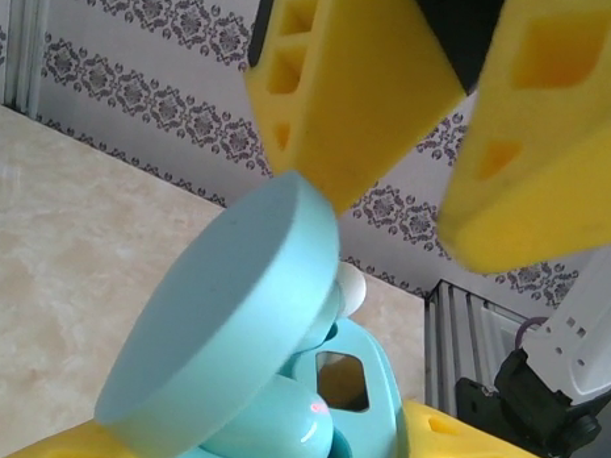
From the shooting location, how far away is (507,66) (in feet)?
0.24

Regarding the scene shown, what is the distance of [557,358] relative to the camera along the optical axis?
1.438ft

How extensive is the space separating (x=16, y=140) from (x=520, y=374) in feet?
2.22

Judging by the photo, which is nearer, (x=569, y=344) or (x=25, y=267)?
(x=569, y=344)

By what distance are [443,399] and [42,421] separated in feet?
1.38

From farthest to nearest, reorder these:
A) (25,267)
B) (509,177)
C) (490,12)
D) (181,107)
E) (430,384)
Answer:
1. (181,107)
2. (430,384)
3. (25,267)
4. (490,12)
5. (509,177)

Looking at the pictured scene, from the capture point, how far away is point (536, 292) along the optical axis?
0.79 metres

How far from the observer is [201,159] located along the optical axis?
2.627 feet

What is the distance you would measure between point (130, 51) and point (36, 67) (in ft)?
0.54

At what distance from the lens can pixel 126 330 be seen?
0.49 m

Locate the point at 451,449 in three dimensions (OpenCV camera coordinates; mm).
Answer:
(21, 31, 74)

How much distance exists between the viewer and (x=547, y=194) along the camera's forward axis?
7.0cm

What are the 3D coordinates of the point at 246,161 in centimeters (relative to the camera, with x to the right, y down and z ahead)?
(-9.1, -10.2, 78.7)

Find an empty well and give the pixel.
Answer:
[340,379]

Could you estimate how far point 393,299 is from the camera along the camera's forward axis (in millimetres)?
719

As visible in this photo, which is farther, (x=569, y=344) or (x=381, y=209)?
(x=381, y=209)

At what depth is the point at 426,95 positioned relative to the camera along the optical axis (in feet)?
0.42

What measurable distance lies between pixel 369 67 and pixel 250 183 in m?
0.70
